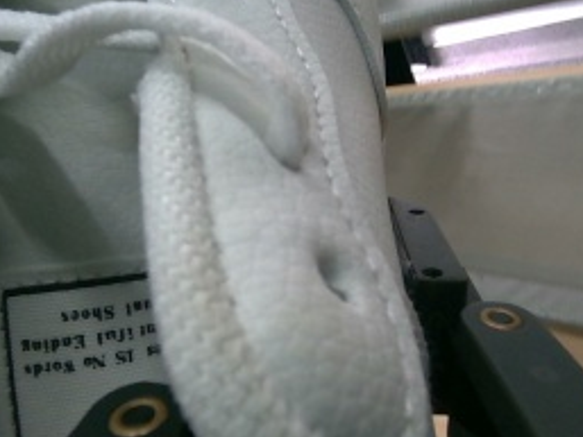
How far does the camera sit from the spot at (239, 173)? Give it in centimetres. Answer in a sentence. The camera is separated from the spot at (239, 173) by 7 cm.
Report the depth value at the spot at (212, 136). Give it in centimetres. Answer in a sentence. The spot at (212, 136) appears at a camera distance of 7 cm.
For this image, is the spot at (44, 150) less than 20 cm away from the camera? Yes
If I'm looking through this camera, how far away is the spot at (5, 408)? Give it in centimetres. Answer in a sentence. The spot at (5, 408) is at a depth of 10 cm.
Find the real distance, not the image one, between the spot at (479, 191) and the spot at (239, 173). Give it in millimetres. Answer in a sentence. Taking depth into account, the spot at (479, 191) and the spot at (239, 173) are 361 mm apart.
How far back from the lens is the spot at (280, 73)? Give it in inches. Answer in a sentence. Relative to the camera, the spot at (280, 73) sits at a depth of 3 in.
